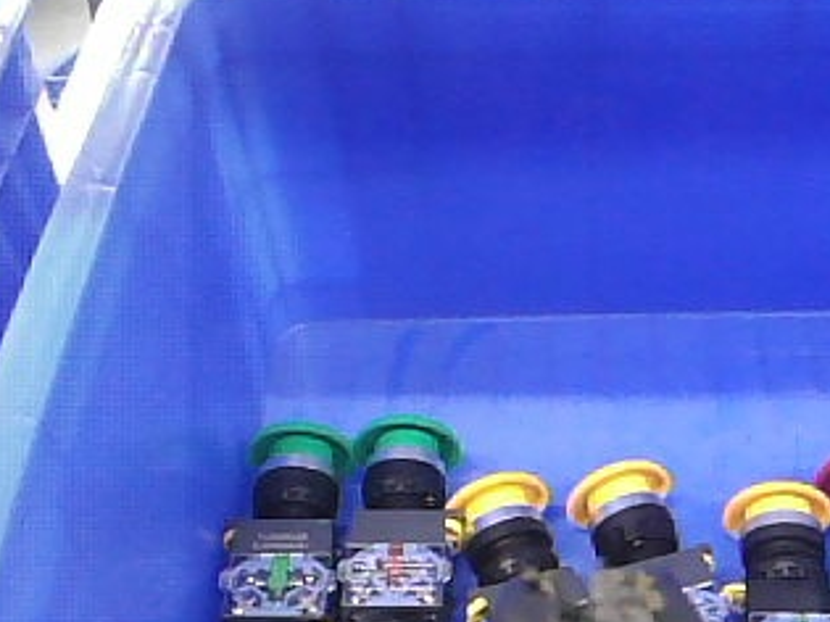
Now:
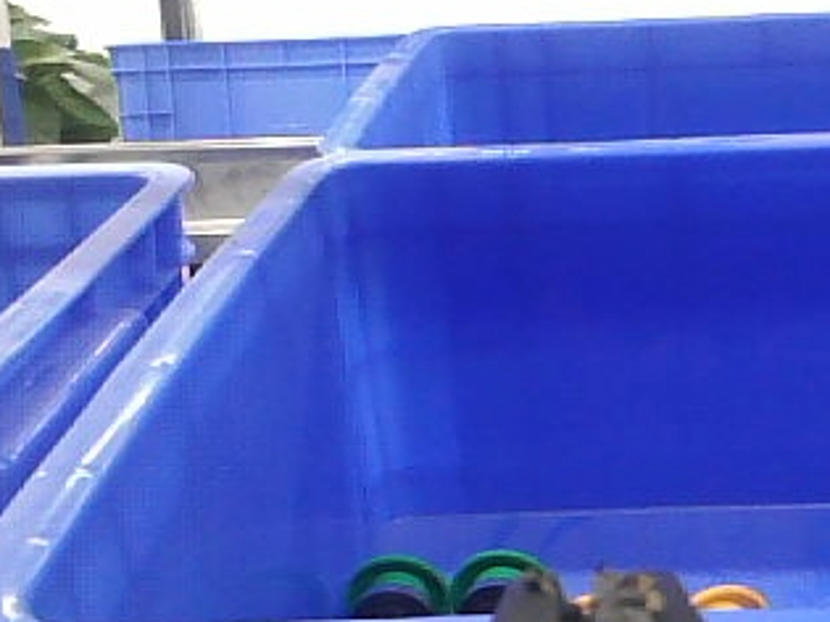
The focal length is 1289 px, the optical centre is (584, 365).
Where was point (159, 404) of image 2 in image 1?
[34, 468]
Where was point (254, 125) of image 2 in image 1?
out of view
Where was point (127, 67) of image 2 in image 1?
out of view
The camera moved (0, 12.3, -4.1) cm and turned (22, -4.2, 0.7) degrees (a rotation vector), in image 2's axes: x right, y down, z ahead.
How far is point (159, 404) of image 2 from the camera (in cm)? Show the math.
Match in image 1: (34, 468)
Lens distortion: small
Without the rotation = (34, 468) rotated by (-22, 4.2, -0.7) degrees = (93, 1005)
Shift in y = 1005 - 404 = 601 px
Pixels from centre = 1005 - 365 = 640 px
Depth = (focal length · move down - pixels from centre · move ahead) / shift = (1289 · 12.3 - 640 · (-4.1)) / 601 = (15854.7 - (-2624)) / 601 = 18478.7 / 601 = 30.7 cm
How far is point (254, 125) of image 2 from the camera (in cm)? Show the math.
Match in image 1: out of view, so can't triangulate
Depth ≈ 151.2 cm
